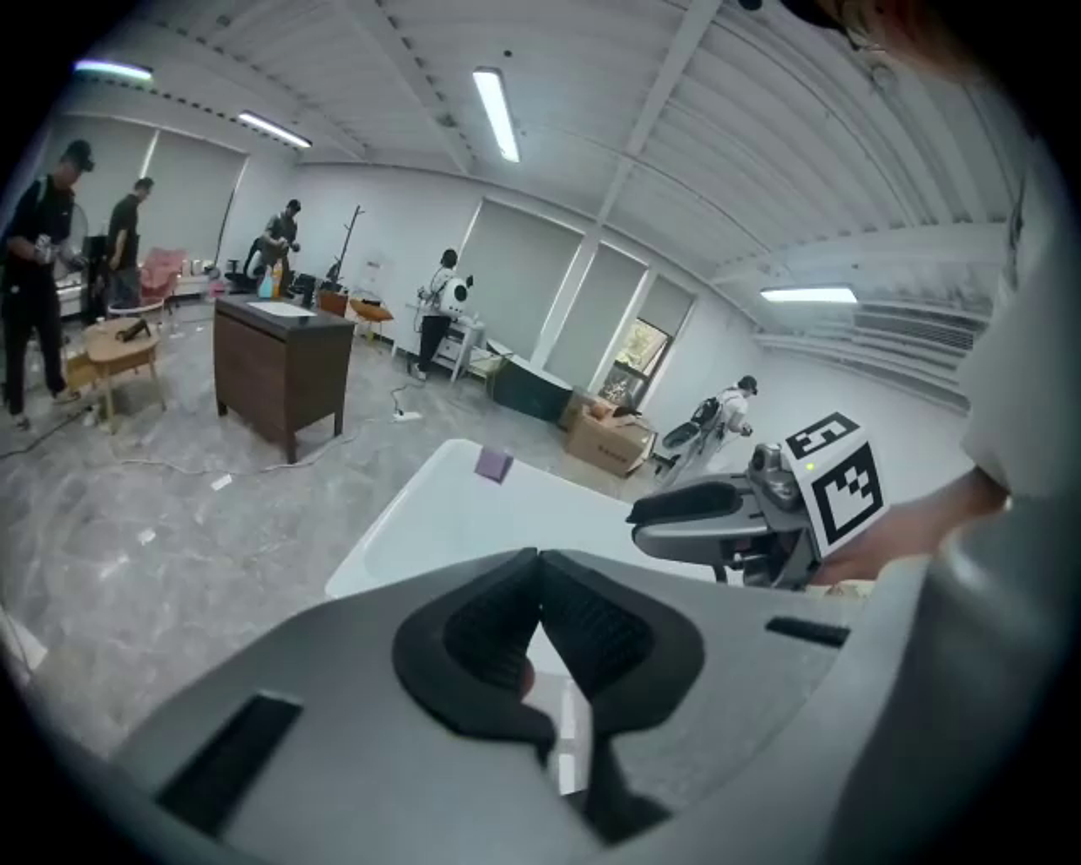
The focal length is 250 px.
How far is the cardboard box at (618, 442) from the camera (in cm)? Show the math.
True span ≈ 90.1 cm
Endpoints: (575, 423), (648, 455)
Apparent span = √((648 − 575)² + (455 − 423)²) = 80 px
Distance = focal length × true span ÷ apparent span = 250 × 90.1 ÷ 80 = 281.6 cm
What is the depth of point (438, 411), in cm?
249.3
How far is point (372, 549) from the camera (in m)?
0.47
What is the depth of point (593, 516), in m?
1.11
